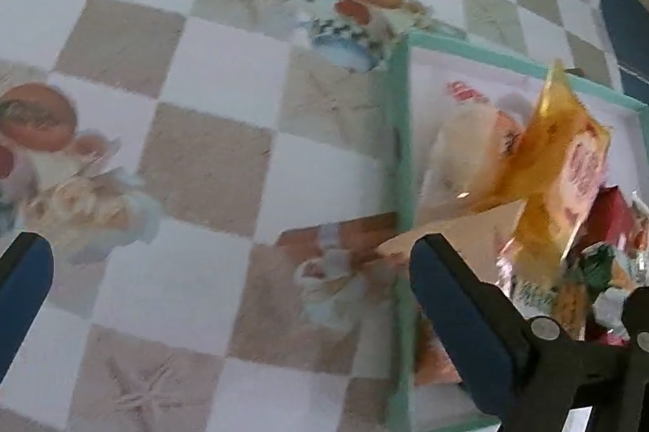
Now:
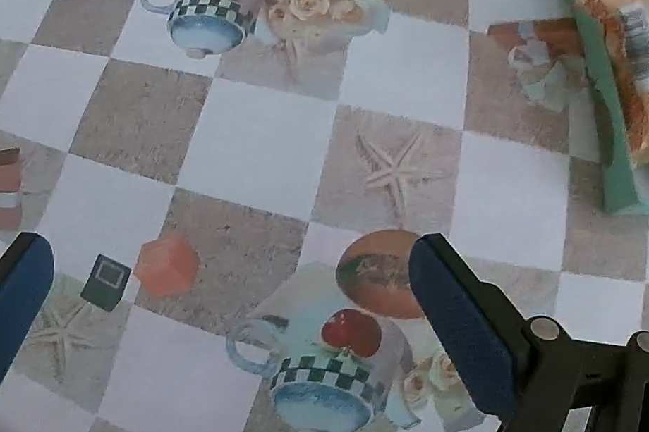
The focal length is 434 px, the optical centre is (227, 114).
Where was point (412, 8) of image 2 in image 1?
[189, 211]
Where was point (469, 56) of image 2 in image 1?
[247, 274]
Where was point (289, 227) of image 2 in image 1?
[48, 431]
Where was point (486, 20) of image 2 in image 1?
[278, 226]
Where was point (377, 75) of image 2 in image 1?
[135, 295]
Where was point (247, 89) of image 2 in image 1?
hidden
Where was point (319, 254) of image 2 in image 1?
out of view
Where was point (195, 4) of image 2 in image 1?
out of view
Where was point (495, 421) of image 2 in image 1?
out of view
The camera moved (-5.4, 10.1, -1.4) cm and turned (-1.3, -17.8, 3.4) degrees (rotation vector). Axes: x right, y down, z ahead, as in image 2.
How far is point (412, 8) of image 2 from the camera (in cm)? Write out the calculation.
Match in image 1: (189, 211)
Lens distortion: too large to triangulate
Depth by eye: about 22.1 cm
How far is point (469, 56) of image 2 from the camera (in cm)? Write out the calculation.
Match in image 1: (247, 274)
Lens distortion: too large to triangulate
Depth by eye: about 20.4 cm
